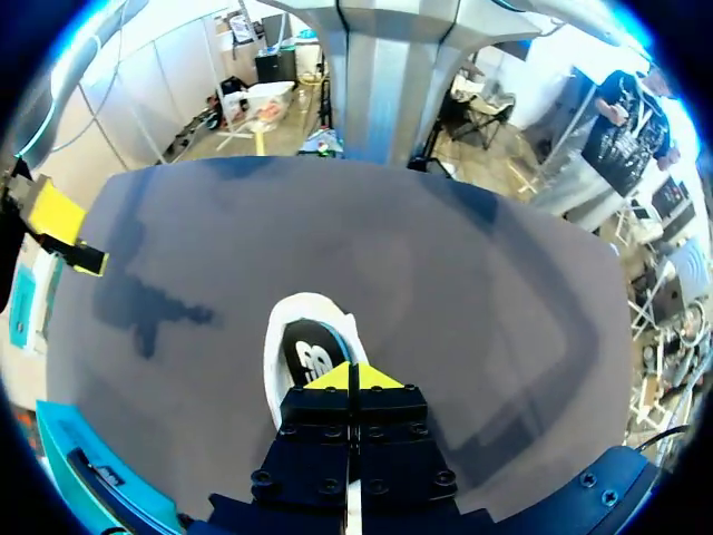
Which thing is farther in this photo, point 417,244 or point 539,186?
point 539,186

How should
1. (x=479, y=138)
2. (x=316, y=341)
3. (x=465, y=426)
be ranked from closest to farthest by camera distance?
(x=316, y=341) → (x=465, y=426) → (x=479, y=138)

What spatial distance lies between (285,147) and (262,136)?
12.29 inches

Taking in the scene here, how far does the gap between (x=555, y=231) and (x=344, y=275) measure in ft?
1.501

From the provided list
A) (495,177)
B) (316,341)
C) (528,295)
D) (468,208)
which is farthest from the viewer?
(495,177)

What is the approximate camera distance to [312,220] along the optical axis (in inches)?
13.26

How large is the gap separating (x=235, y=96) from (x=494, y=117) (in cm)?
234.8

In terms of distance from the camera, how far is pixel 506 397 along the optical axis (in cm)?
24.1

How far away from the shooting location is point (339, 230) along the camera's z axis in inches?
13.05

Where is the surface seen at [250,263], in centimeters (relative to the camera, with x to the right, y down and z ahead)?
(-14.5, -1.3, 30.5)

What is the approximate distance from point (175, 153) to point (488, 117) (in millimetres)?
2983

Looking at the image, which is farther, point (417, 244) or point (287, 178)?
point (287, 178)

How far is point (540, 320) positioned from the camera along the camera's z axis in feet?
0.941

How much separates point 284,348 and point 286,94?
7.325ft

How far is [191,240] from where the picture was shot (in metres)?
0.317

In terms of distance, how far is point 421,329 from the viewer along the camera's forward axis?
27.9cm

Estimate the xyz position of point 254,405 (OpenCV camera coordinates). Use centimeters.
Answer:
(-12.0, 15.8, 23.2)

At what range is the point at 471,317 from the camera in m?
0.287

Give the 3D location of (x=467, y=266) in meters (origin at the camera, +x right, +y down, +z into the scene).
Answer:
(0.165, -0.009, 0.317)

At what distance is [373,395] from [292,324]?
0.339ft

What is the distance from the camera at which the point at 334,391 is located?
0.086m

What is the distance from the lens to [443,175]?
0.980 metres
